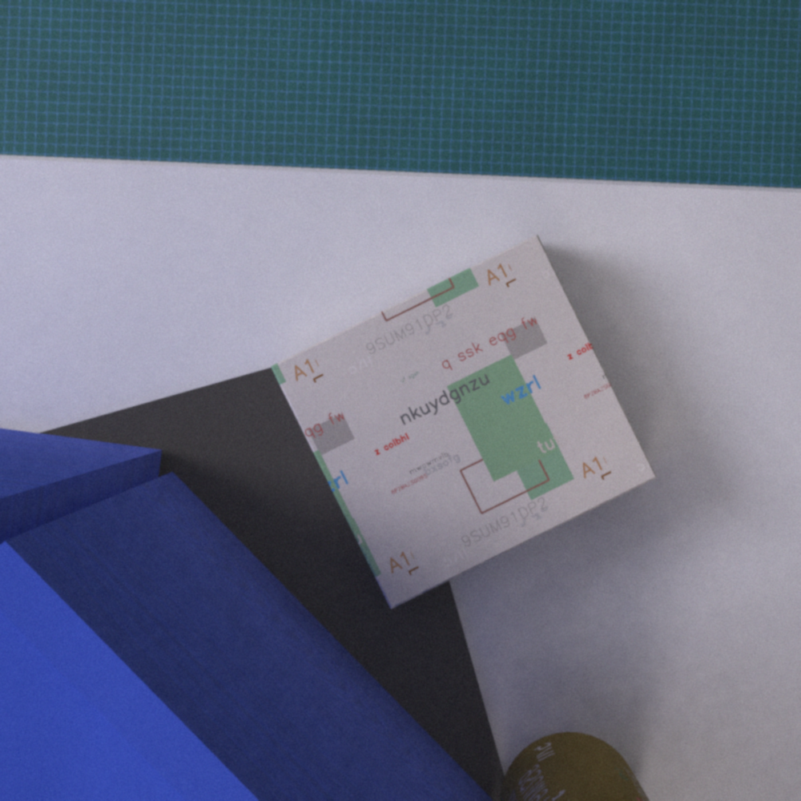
Question: How far away from the viewer does the box at 464,421 sit? Roughly is fine. Tell me briefly.
Answer: It's roughly 0.61 m from the lens.

Question: How far back from the lens is point 86,162? Roughly is fine. Tell me briefly.
Answer: About 0.64 m from the camera.

Question: Work out how far the box at 464,421 is from point 86,162. Roughly is fine. Tell me briefly.
Answer: Estimated: 0.20 m.

Question: How much further from the lens than point 55,633 is point 230,344? Roughly is fine. Tell me briefly.
Answer: The gap is 0.27 m.

Question: Does the camera see point 131,547 from a shorter distance than point 493,324?
Answer: yes

Question: How much distance separates the camera from point 430,755? Roughly is fine. Tell me briefly.
Answer: 0.61 m or so.

Question: How much distance separates the camera from point 610,262? Roughly is fine. Tell me briefly.
Answer: Roughly 0.64 m.

